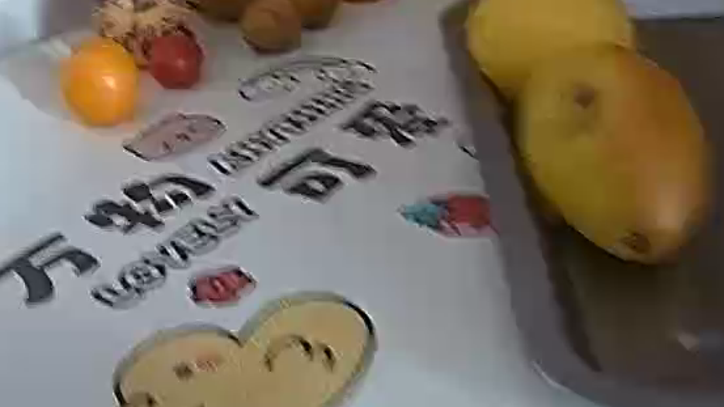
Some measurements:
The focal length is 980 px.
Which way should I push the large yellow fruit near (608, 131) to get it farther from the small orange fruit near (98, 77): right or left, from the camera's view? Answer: right
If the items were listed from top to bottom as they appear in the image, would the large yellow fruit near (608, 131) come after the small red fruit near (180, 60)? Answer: yes
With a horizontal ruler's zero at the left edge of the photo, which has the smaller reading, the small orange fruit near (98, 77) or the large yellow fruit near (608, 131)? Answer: the small orange fruit
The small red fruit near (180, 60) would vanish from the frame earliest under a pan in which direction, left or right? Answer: right
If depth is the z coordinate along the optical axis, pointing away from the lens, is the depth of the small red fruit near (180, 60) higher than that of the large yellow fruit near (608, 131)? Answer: yes
